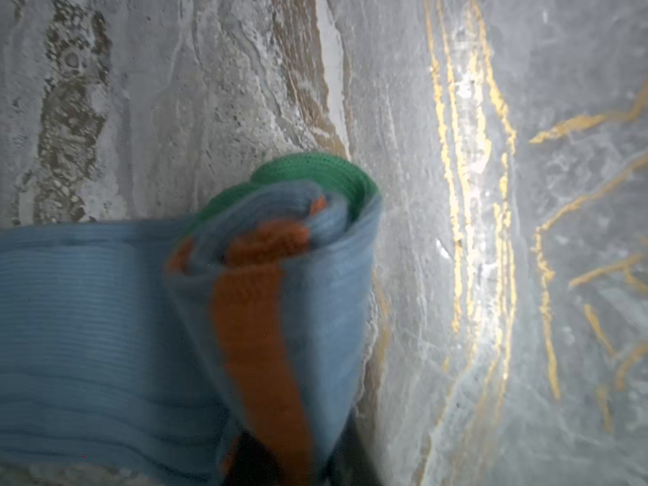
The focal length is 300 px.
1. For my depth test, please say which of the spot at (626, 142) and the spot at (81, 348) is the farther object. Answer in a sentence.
The spot at (81, 348), it's more distant.
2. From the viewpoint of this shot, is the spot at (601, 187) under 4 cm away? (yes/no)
No
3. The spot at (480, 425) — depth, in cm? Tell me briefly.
Somewhere near 10.6 cm.
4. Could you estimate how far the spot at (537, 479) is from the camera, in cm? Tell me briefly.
10.7 cm from the camera.
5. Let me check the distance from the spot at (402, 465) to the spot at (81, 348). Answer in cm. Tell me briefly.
approx 12.7 cm
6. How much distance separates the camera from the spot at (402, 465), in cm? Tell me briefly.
Roughly 11.1 cm.
